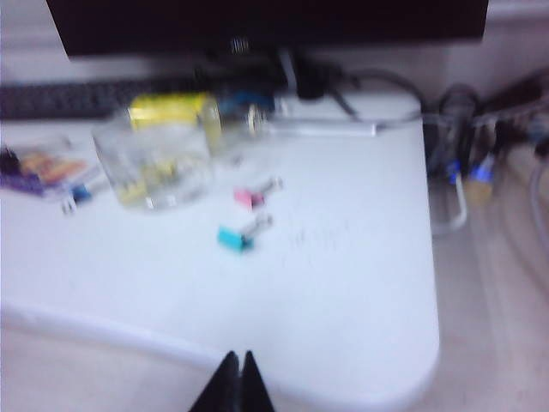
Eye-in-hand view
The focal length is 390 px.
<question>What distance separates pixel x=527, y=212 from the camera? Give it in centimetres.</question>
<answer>39.9 centimetres.</answer>
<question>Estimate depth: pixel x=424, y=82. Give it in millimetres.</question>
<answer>About 550 millimetres from the camera.</answer>
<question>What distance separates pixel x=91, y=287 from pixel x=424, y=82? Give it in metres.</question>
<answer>Close to 0.489 metres.</answer>
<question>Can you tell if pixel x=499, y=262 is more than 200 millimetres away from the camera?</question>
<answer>Yes.</answer>
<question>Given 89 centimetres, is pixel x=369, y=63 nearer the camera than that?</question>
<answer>Yes.</answer>
